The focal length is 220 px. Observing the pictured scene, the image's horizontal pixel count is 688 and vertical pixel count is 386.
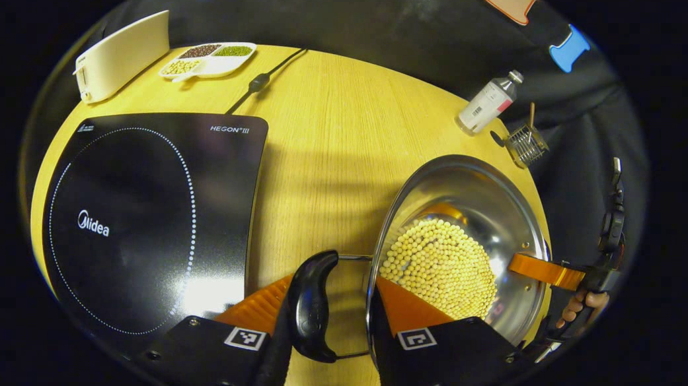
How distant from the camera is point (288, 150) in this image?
0.212 meters

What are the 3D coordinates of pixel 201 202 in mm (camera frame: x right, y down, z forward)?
(-94, 8, 117)

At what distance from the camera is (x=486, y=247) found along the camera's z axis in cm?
21.7

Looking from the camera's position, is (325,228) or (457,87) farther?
(457,87)

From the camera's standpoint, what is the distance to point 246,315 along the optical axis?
0.082 m

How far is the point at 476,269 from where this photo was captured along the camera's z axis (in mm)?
202

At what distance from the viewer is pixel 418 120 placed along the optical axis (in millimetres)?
313

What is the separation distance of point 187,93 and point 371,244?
1.055 feet

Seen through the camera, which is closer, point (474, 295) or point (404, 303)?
point (404, 303)

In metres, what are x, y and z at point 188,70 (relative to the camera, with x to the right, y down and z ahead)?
(-0.238, -0.216, 0.203)

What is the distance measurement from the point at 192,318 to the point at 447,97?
1.853 ft

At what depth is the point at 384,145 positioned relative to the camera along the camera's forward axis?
10.23 inches

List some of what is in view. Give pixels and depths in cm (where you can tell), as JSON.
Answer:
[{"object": "round wooden table", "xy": [340, 134], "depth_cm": 24.4}, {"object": "black induction cooktop", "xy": [141, 226]}, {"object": "white box", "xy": [122, 62]}, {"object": "steel pot", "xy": [472, 193], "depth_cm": 20.8}]

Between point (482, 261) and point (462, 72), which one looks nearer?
point (482, 261)

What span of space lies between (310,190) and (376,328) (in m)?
0.149

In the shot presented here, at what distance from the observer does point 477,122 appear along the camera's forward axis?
32.0 cm

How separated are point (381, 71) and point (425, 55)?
0.387ft

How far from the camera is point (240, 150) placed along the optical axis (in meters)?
0.143
